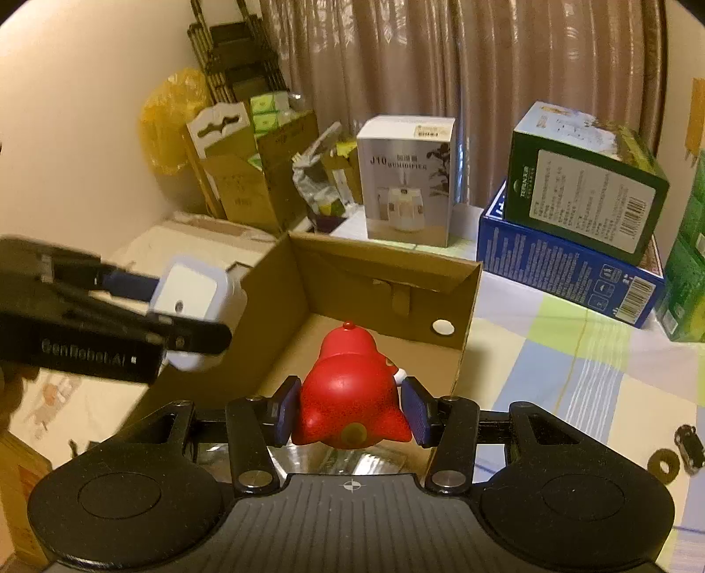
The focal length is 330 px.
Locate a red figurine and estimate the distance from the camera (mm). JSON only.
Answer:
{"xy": [347, 396], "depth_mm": 117}

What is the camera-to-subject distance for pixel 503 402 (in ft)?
1.034

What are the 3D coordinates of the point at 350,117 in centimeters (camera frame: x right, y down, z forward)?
(-0.9, -94.8, 147.4)

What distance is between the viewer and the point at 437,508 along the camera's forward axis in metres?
0.049

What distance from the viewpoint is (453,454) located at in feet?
0.215

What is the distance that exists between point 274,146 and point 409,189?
0.762m

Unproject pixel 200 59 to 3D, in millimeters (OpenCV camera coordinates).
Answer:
(-743, -1194, 1144)

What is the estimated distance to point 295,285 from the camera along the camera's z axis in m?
0.397

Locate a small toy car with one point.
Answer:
[690,440]

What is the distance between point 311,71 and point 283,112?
50.0cm

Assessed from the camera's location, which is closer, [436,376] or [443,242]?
[436,376]

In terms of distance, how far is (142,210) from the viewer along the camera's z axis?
4.285 feet

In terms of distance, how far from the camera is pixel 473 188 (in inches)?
55.40

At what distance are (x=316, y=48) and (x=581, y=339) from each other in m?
1.706

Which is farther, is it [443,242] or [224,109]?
[224,109]

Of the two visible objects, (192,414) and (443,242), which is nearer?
(192,414)

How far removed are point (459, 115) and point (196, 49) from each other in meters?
1.301

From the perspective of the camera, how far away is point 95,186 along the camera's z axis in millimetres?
1053

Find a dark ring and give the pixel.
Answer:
(663, 461)

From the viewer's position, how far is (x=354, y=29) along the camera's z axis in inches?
43.90
